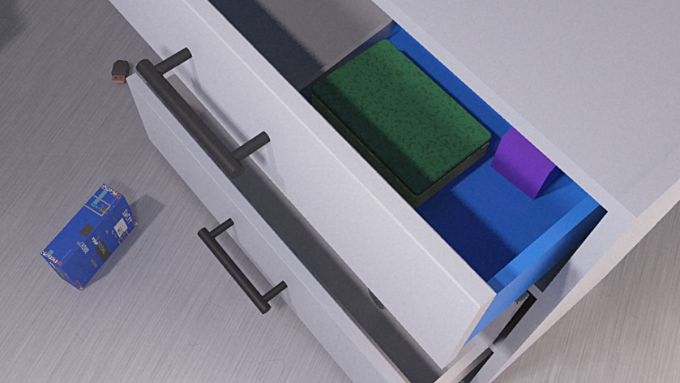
### Give the depth of the plug at (120, 71) relative to the camera.
87.5 centimeters

### Say which is nearer to the lens: the box at (90, 237) or the spot at pixel (156, 45).
the spot at pixel (156, 45)

### If you measured from the camera, how much farther would the sponge at (400, 122) be than the spot at pixel (547, 255)?
9.8 centimeters

### Is the spot at pixel (319, 2) further back in the scene than the spot at pixel (271, 273)? Return a boolean.
false

### what is distance of the spot at pixel (263, 72) to the camera
40.2 centimeters

### Estimate the camera's range to the spot at pixel (346, 347).
63.2 centimeters

